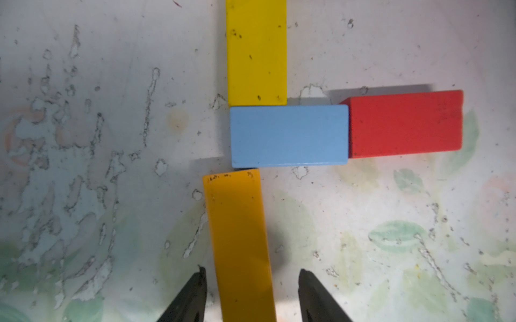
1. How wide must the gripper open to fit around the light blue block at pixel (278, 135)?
About 1.1 inches.
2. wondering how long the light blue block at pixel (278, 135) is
About 2.3 inches.
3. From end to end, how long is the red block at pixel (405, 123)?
About 2.3 inches.
